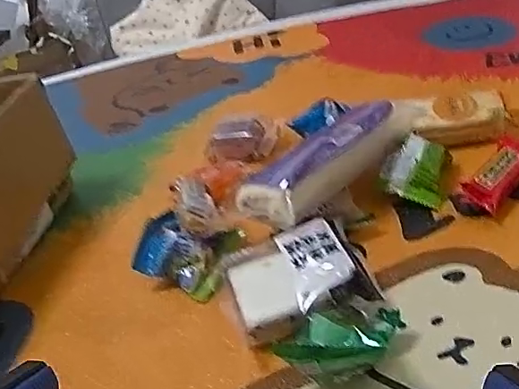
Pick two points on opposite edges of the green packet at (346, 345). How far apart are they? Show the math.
True size ≈ 3.4 cm
Opposite edges: (317, 311), (366, 369)
Size in pixels = √((366 - 317)² + (369 - 311)²) = 76 px
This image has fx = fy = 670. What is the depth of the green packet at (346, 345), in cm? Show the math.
Depth = focal length × true size / size in pixels = 670 × 3.4 / 76 = 30.0 cm
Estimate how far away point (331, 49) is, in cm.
64.9
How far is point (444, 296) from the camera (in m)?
0.345
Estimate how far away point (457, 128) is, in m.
0.446
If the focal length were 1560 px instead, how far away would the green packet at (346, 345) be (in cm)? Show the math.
Depth = focal length × true size / size in pixels = 1560 × 3.4 / 76 = 69.8 cm
